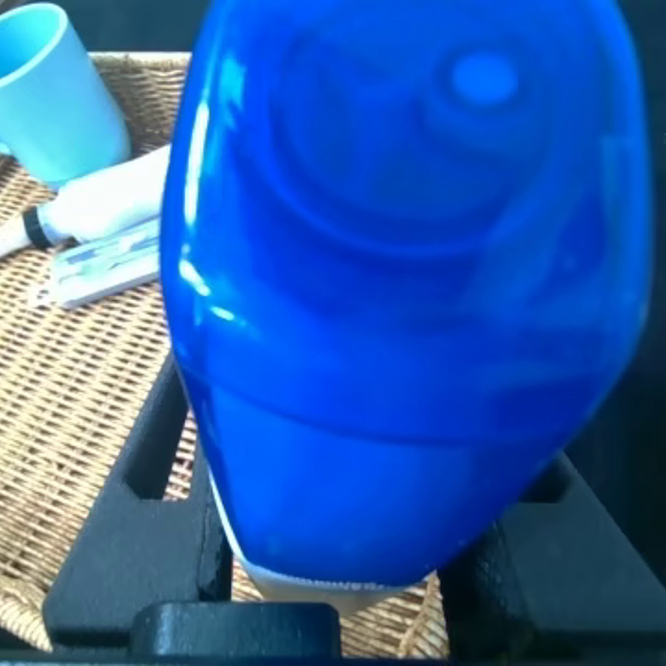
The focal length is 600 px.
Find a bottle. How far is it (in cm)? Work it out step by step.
Location: (110, 200)
Endpoints: (63, 185), (84, 241)
Span in pixels = √((84 - 63)² + (241 - 185)²) = 60 px
Physical span ≈ 3.5 cm
Distance from the camera = focal length × physical span / span in pixels = 600 × 3.5 / 60 = 35.0 cm
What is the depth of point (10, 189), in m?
0.438
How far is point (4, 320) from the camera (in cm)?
36.2
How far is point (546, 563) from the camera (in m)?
0.078
